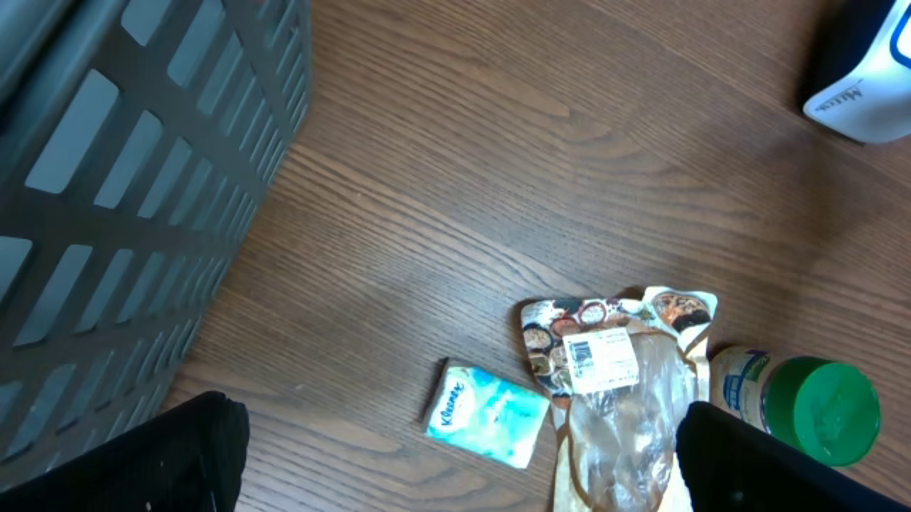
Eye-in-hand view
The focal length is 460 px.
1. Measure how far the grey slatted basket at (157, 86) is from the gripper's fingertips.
Close to 118 millimetres.
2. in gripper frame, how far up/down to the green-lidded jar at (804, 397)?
Go 134 millimetres down.
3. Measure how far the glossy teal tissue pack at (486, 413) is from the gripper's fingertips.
Close to 226 millimetres.
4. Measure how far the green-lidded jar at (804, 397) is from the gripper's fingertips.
Close to 298 millimetres.
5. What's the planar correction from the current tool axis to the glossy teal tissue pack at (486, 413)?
It's 20 millimetres right and 158 millimetres down.
